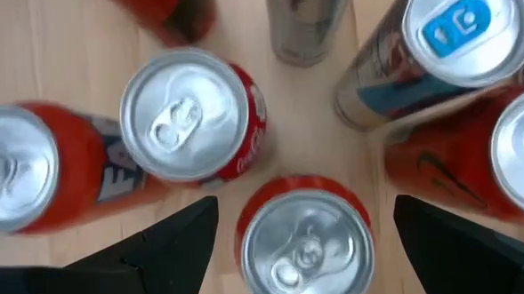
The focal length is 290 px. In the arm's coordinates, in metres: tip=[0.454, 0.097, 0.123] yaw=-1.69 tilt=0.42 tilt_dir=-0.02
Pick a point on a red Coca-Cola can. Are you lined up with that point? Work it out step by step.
Red Coca-Cola can: pixel (194, 113)
Where the gripper would land: (308, 203)
Gap right in the image ≈ -0.047 m
Gap up in the image ≈ 0.036 m
Image right, in the arm's axes = (cos(yaw), sin(yaw)) = (cos(-1.69), sin(-1.69)) = (-0.119, -0.993)
Image up, in the arm's axes = (-sin(yaw), cos(yaw)) = (0.993, -0.119)
Move = gap right * image right + gap up * image up = -0.047 * (-0.119, -0.993) + 0.036 * (0.993, -0.119) = (0.041, 0.042) m
Target = tip + move = (0.454, 0.097) + (0.041, 0.042) = (0.495, 0.139) m
Distance to move = sqrt(0.041^2 + 0.042^2) = 0.059 m
Lined up (within 0.02 m)? 0.059 >= 0.02, so no
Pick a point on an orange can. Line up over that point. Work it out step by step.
Orange can: pixel (74, 180)
Where the gripper would land: (308, 203)
Gap right in the image ≈ -0.103 m
Gap up in the image ≈ 0.008 m
Image right, in the arm's axes = (cos(yaw), sin(yaw)) = (cos(-1.69), sin(-1.69)) = (-0.119, -0.993)
Image up, in the arm's axes = (-sin(yaw), cos(yaw)) = (0.993, -0.119)
Move = gap right * image right + gap up * image up = -0.103 * (-0.119, -0.993) + 0.008 * (0.993, -0.119) = (0.020, 0.101) m
Target = tip + move = (0.454, 0.097) + (0.020, 0.101) = (0.474, 0.198) m
Distance to move = sqrt(0.020^2 + 0.101^2) = 0.103 m
Already lined up (within 0.02 m)? 0.103 >= 0.02, so no
